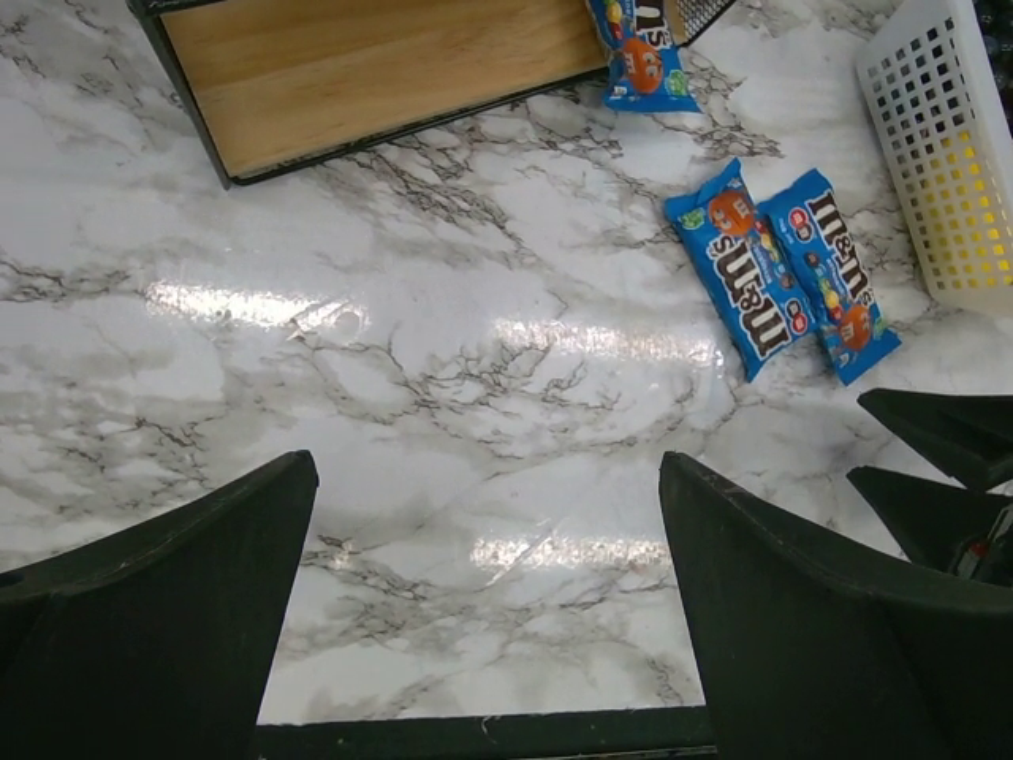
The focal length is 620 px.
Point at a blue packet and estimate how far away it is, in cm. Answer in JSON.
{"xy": [757, 296], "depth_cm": 39.8}
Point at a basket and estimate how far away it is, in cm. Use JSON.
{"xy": [926, 83], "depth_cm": 38.1}
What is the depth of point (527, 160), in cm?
37.2
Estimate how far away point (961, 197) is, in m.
0.386
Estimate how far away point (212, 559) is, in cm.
10.0
